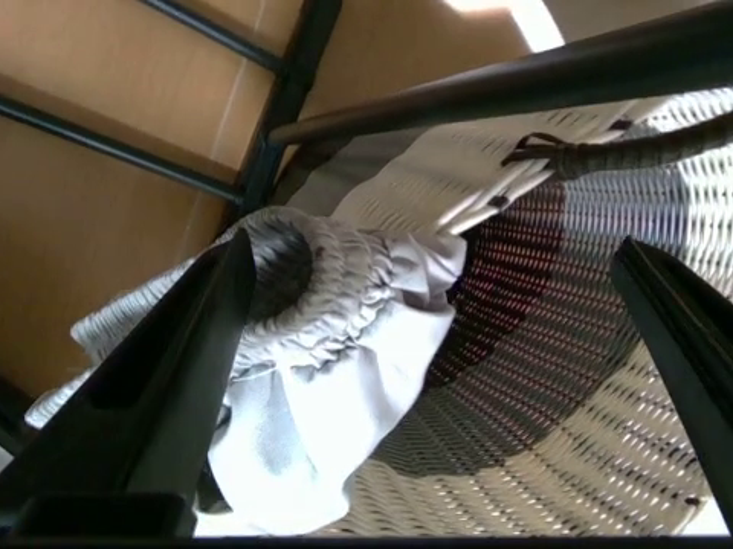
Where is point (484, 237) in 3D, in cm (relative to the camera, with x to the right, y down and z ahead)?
(18.3, -5.7, 76.3)

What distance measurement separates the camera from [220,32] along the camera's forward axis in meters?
0.580

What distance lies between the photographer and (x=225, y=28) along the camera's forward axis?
0.581m

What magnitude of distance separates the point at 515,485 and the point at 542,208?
1.263ft

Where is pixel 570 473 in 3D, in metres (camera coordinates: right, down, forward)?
(0.184, 0.180, 0.437)

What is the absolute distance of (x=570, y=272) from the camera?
0.637m

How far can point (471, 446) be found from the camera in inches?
20.12

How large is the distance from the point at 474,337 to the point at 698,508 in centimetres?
36.0

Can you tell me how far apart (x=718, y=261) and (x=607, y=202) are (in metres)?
0.144

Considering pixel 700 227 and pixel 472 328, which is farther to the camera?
pixel 472 328

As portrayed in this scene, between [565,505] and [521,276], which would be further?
[521,276]

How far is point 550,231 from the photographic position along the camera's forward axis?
67.2cm

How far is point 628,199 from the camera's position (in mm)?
569

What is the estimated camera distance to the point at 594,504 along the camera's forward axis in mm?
402

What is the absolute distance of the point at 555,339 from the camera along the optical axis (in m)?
0.591

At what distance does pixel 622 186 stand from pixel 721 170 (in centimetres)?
11.9

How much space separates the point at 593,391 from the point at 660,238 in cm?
19.7

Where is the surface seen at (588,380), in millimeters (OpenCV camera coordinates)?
(236, 113, 514)

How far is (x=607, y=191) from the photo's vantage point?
59.0cm

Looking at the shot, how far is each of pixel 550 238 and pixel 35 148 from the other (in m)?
0.620

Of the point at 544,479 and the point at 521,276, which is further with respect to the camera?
the point at 521,276
